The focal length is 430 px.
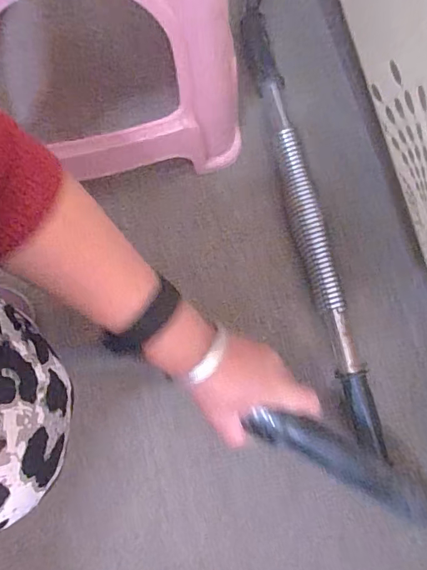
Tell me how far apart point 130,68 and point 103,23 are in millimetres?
61

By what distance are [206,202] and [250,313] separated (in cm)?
15.3

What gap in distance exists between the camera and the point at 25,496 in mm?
202

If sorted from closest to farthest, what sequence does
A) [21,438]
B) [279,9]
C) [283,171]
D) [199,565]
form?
[21,438] → [199,565] → [283,171] → [279,9]

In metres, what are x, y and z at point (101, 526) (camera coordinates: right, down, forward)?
(-0.124, 0.268, 0.460)

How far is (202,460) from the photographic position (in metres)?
0.479

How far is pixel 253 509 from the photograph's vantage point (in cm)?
46.9

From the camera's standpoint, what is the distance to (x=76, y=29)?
0.492 metres

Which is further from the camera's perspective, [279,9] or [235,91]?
[279,9]

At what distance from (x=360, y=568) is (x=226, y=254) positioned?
389 mm

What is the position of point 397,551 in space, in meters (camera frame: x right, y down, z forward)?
(0.202, 0.294, 0.461)

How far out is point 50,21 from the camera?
0.485 m

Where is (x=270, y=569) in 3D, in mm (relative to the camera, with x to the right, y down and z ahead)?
(63, 312, 457)

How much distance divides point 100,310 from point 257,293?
262mm

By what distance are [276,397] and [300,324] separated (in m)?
0.183

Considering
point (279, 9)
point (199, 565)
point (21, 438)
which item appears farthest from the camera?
point (279, 9)

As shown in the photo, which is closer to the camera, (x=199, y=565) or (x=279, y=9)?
(x=199, y=565)

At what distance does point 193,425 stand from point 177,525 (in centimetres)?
11.0

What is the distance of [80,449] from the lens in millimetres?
467

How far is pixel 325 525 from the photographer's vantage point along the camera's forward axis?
467mm

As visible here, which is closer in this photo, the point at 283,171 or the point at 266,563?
the point at 266,563

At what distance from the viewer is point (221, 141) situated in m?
0.537

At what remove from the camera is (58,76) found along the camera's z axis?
54.7 centimetres
